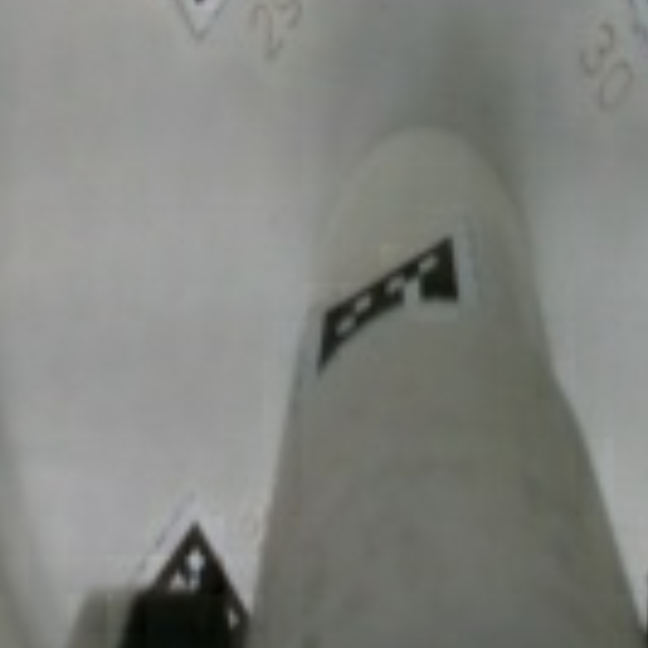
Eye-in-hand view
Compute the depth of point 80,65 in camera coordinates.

14.0 cm

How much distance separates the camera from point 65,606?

16.4 cm

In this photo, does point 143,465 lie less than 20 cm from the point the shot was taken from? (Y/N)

Y

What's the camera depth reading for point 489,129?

13.4 cm

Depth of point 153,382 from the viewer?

15.1 cm

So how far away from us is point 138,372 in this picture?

15.1 cm

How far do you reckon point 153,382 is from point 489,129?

6.9 cm

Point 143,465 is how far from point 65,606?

2.5 cm

